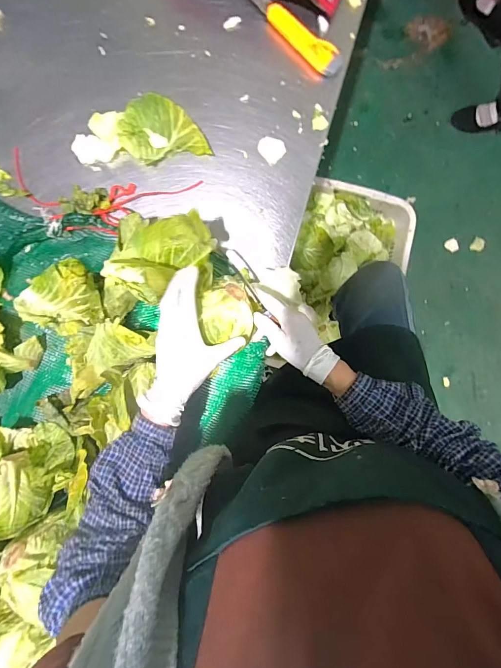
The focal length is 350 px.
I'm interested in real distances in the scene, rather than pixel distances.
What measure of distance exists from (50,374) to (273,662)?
55.4 cm

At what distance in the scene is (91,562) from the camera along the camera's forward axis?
35.1cm

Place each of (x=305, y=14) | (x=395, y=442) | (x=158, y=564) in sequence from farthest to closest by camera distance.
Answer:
(x=305, y=14), (x=395, y=442), (x=158, y=564)

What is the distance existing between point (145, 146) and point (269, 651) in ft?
2.036

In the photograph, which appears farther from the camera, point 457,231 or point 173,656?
point 457,231

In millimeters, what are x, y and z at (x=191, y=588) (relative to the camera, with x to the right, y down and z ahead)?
(-39, 167, 228)

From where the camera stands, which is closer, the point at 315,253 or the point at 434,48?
the point at 315,253

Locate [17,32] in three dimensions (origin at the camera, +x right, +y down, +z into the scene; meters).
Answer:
(-0.373, -0.483, 0.538)

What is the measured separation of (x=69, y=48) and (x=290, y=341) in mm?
585

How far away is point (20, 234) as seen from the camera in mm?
526

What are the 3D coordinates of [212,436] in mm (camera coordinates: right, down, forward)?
(-65, 176, 591)

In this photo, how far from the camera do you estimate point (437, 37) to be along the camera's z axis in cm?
130.2

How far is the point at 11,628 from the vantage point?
1.695 ft

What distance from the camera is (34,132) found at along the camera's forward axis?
21.67 inches

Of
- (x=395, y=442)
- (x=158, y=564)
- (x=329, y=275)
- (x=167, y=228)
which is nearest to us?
(x=158, y=564)

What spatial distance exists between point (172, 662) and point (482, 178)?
5.660 feet

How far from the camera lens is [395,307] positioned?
65.9 cm

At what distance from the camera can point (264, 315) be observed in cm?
49.2

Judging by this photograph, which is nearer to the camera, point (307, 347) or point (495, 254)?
point (307, 347)

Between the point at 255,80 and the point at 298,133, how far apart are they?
0.350 feet

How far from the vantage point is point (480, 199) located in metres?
1.384

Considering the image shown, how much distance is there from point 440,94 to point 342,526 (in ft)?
5.509

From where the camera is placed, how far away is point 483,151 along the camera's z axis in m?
1.361
